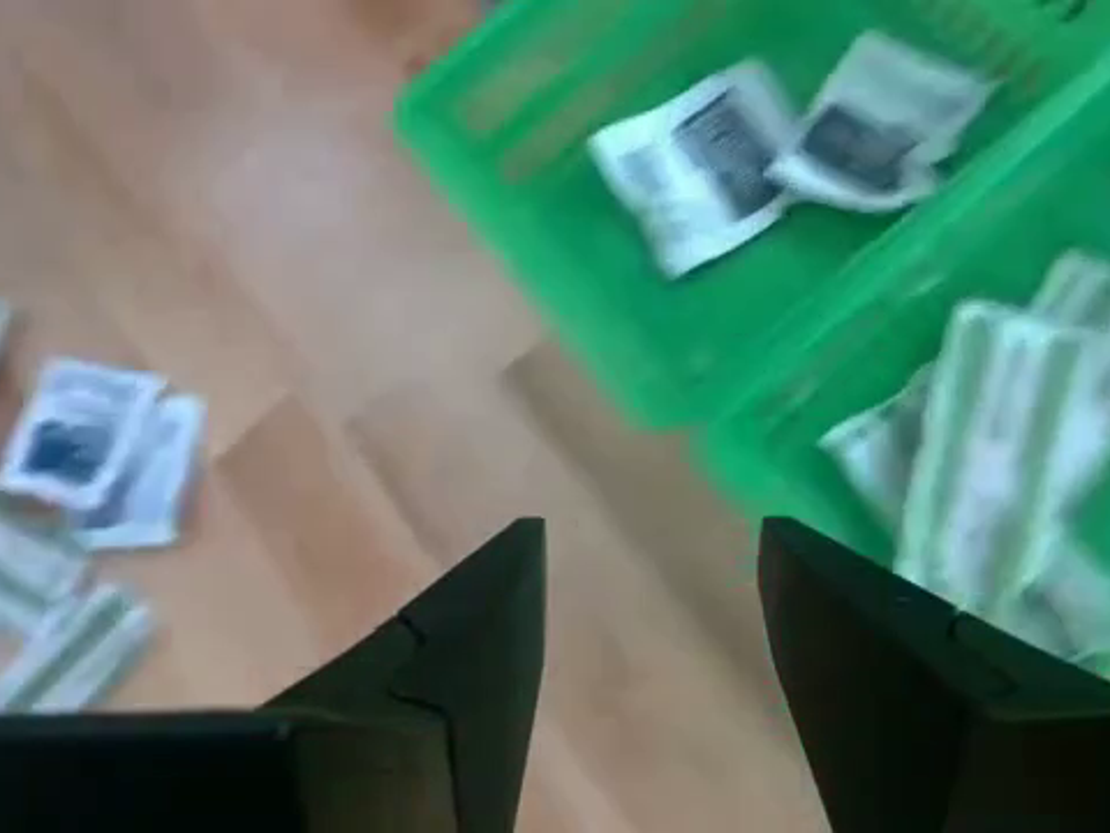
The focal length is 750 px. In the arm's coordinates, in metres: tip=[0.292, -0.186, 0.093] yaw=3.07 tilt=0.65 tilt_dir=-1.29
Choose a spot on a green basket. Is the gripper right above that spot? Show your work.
Green basket: at (565, 65)
Spot straight below the gripper: (725, 573)
Gap right in the image ~ -0.036 m
Gap up in the image ~ 0.141 m
Image right, in the arm's axes = (cos(yaw), sin(yaw)) = (cos(3.07), sin(3.07)) = (-0.997, 0.072)
Image up, in the arm's axes = (-sin(yaw), cos(yaw)) = (-0.072, -0.997)
Move = gap right * image right + gap up * image up = -0.036 * (-0.997, 0.072) + 0.141 * (-0.072, -0.997) = (0.026, -0.143) m
Goal = tip + move = (0.292, -0.186) + (0.026, -0.143) = (0.318, -0.329) m
Length of the move = sqrt(0.026**2 + (-0.143)**2) = 0.145 m
Lined up (within 0.02 m)? 0.145 >= 0.02, so no
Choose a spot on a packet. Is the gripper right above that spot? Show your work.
Packet: at (683, 158)
Spot straight below the gripper: (725, 573)
Gap right in the image ~ -0.007 m
Gap up in the image ~ 0.121 m
Image right, in the arm's axes = (cos(yaw), sin(yaw)) = (cos(3.07), sin(3.07)) = (-0.997, 0.072)
Image up, in the arm's axes = (-sin(yaw), cos(yaw)) = (-0.072, -0.997)
Move = gap right * image right + gap up * image up = -0.007 * (-0.997, 0.072) + 0.121 * (-0.072, -0.997) = (-0.002, -0.121) m
Goal = tip + move = (0.292, -0.186) + (-0.002, -0.121) = (0.290, -0.307) m
Length of the move = sqrt((-0.002)**2 + (-0.121)**2) = 0.121 m
Lined up (within 0.02 m)? 0.121 >= 0.02, so no
